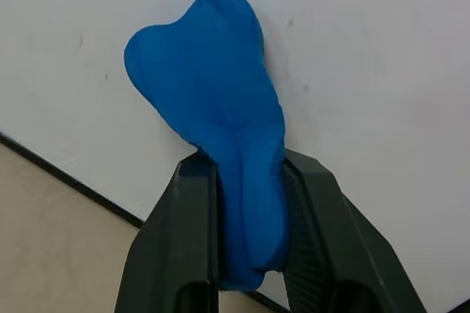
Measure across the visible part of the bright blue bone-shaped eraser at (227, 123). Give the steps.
Actual size ~ 6.1 cm
Edge pixels: (180, 18), (285, 252)
Apparent size = sqrt((285 - 180)**2 + (252 - 18)**2) = 256 px
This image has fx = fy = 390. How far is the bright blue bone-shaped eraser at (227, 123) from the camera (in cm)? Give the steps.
Depth = focal length * actual size / apparent size = 390 * 6.1 / 256 = 9.3 cm
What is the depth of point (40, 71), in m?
0.12
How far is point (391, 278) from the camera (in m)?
0.06
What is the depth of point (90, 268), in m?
0.14
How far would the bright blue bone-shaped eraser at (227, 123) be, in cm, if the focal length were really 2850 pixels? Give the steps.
Depth = focal length * actual size / apparent size = 2850 * 6.1 / 256 = 67.9 cm
